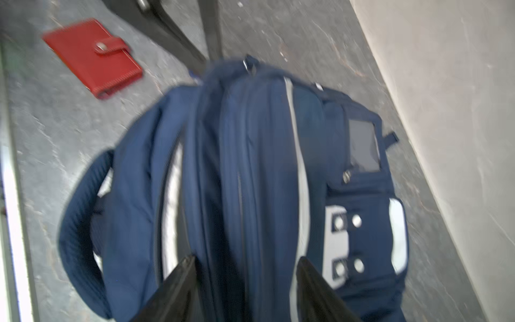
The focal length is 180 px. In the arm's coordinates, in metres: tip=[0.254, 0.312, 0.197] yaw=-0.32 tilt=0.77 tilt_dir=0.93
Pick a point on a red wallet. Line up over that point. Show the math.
Red wallet: pixel (94, 52)
Spot straight below the gripper: (207, 229)
Error right in the image: about -0.176 m
Error up in the image: about 0.237 m
Image right, in the arm's axes = (cos(yaw), sin(yaw)) = (cos(-0.32), sin(-0.32)) = (0.949, -0.315)
Image up, in the arm's axes = (-sin(yaw), cos(yaw)) = (0.315, 0.949)
Move = error right * image right + error up * image up = -0.176 * (0.949, -0.315) + 0.237 * (0.315, 0.949) = (-0.092, 0.280) m
Target = tip + move = (0.254, 0.312) + (-0.092, 0.280) = (0.162, 0.592) m
Length of the move = sqrt((-0.092)^2 + 0.280^2) = 0.295 m
Lined up before moving (within 0.02 m)? 0.295 >= 0.02, so no
